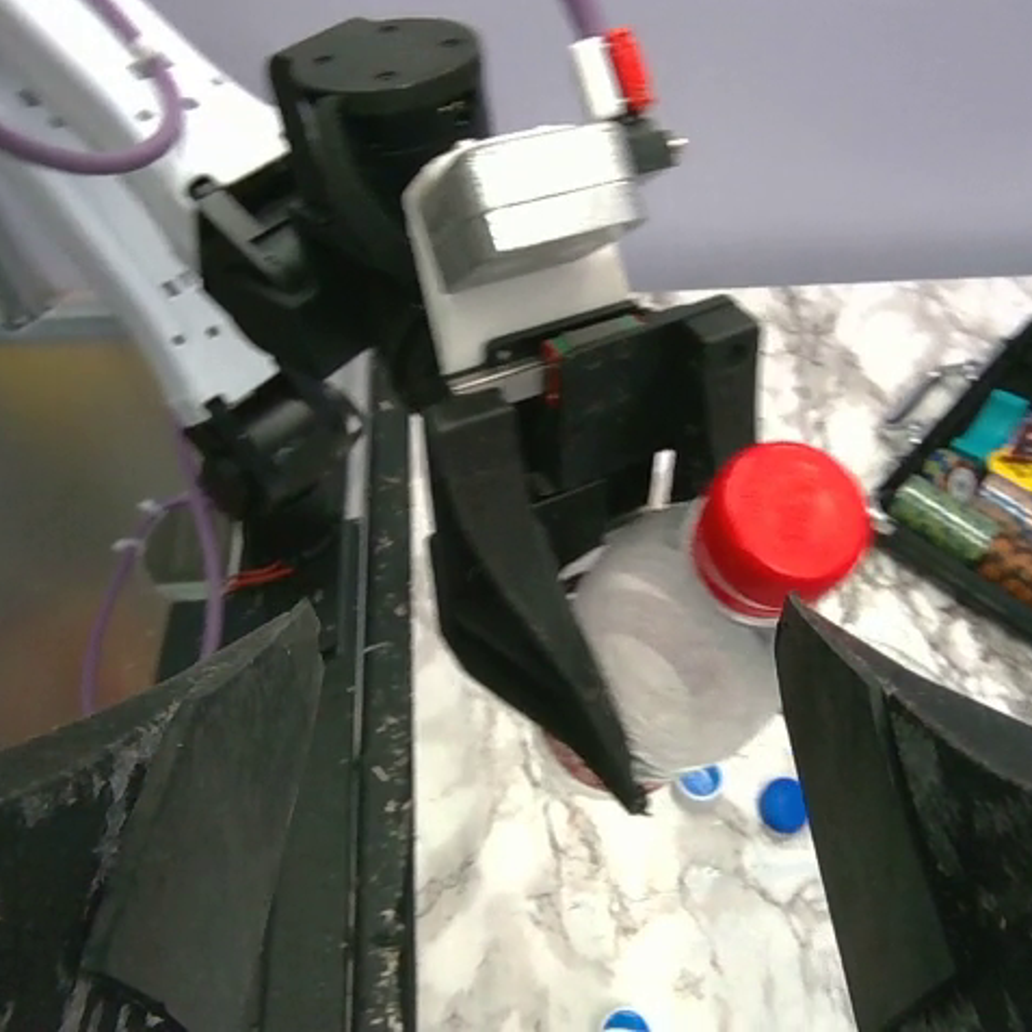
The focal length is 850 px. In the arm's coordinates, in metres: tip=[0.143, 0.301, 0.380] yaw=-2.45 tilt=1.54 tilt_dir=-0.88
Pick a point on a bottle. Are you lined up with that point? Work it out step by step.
Bottle: pixel (678, 604)
Spot straight below the gripper: (522, 996)
Error right in the image ≈ 0.032 m
Error up in the image ≈ 0.031 m
Image right, in the arm's axes = (cos(yaw), sin(yaw)) = (cos(-2.45), sin(-2.45)) = (-0.770, -0.638)
Image up, in the arm's axes = (-sin(yaw), cos(yaw)) = (0.638, -0.770)
Move = error right * image right + error up * image up = 0.032 * (-0.770, -0.638) + 0.031 * (0.638, -0.770) = (-0.005, -0.044) m
New position = tip + move = (0.143, 0.301) + (-0.005, -0.044) = (0.138, 0.257) m
Distance to move = sqrt((-0.005)^2 + (-0.044)^2) = 0.044 m
Lined up (within 0.02 m)? 0.044 >= 0.02, so no
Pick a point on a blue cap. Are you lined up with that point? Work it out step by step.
Blue cap: pixel (779, 803)
Spot straight below the gripper: (522, 996)
Error right in the image ≈ 0.144 m
Error up in the image ≈ 0.096 m
Image right, in the arm's axes = (cos(yaw), sin(yaw)) = (cos(-2.45), sin(-2.45)) = (-0.770, -0.638)
Image up, in the arm's axes = (-sin(yaw), cos(yaw)) = (0.638, -0.770)
Move = error right * image right + error up * image up = 0.144 * (-0.770, -0.638) + 0.096 * (0.638, -0.770) = (-0.050, -0.166) m
New position = tip + move = (0.143, 0.301) + (-0.050, -0.166) = (0.093, 0.135) m
Distance to move = sqrt((-0.050)^2 + (-0.166)^2) = 0.173 m
Lined up (within 0.02 m)? 0.173 >= 0.02, so no
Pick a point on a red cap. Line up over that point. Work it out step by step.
Red cap: pixel (784, 528)
Spot straight below the gripper: (522, 996)
Error right in the image ≈ 0.044 m
Error up in the image ≈ 0.018 m
Image right, in the arm's axes = (cos(yaw), sin(yaw)) = (cos(-2.45), sin(-2.45)) = (-0.770, -0.638)
Image up, in the arm's axes = (-sin(yaw), cos(yaw)) = (0.638, -0.770)
Move = error right * image right + error up * image up = 0.044 * (-0.770, -0.638) + 0.018 * (0.638, -0.770) = (-0.022, -0.042) m
New position = tip + move = (0.143, 0.301) + (-0.022, -0.042) = (0.121, 0.259) m
Distance to move = sqrt((-0.022)^2 + (-0.042)^2) = 0.047 m
Lined up to begin with (within 0.02 m)? 0.047 >= 0.02, so no
